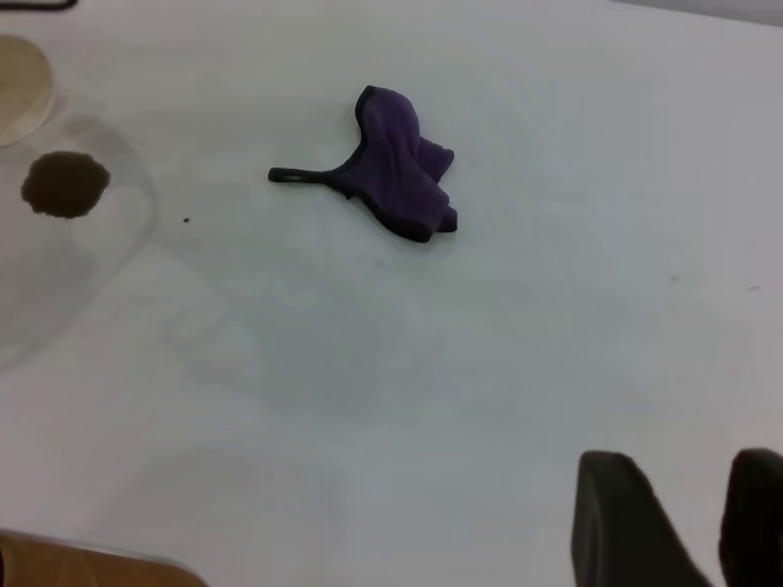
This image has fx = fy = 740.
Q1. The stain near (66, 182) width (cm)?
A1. 6.1

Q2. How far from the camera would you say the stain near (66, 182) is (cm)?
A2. 58.7

